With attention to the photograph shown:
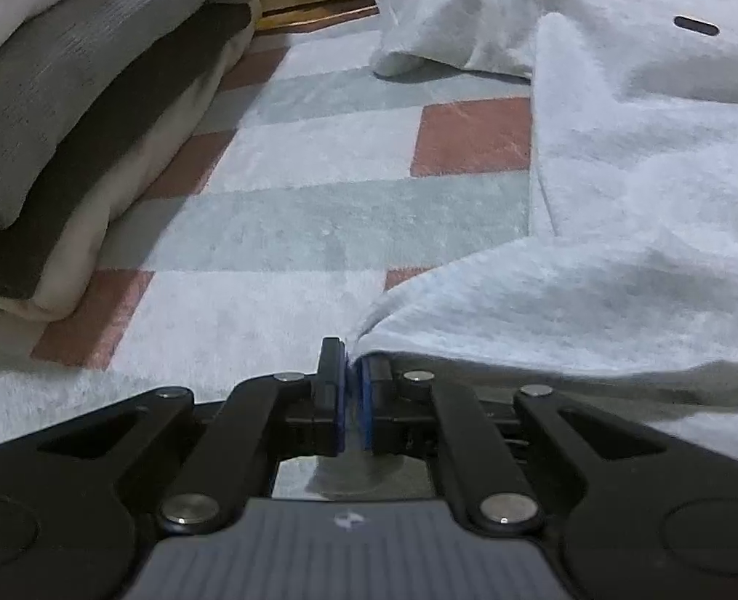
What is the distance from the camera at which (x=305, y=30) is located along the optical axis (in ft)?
1.52

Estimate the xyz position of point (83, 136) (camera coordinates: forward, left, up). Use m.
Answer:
(0.269, 0.163, 0.090)

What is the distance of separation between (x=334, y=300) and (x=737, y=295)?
0.563ft

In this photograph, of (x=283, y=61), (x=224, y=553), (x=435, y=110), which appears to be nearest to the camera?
(x=224, y=553)

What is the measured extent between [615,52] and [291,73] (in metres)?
0.26

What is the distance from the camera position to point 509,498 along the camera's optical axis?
0.07 m

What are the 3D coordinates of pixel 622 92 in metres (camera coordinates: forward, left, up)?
(0.264, -0.144, 0.112)

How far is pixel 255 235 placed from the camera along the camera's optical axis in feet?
0.97

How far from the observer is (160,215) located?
0.33 m

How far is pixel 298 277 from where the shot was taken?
266mm

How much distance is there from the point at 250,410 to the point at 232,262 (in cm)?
20.4

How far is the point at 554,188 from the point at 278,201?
0.513ft

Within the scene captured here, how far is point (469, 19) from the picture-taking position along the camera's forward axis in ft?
1.03

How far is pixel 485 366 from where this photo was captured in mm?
158

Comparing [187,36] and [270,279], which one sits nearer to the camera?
[270,279]

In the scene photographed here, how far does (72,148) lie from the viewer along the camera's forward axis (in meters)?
0.26

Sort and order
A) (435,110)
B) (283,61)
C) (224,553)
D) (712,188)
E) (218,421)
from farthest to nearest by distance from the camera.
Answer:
(283,61)
(435,110)
(712,188)
(218,421)
(224,553)

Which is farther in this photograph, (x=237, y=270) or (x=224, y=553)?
(x=237, y=270)

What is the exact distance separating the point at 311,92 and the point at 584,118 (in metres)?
0.21

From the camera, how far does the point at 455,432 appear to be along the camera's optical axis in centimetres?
8.6

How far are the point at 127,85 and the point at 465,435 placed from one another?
1.024ft

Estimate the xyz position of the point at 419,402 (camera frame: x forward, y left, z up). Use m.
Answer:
(0.109, -0.010, -0.021)

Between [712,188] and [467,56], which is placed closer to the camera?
[712,188]
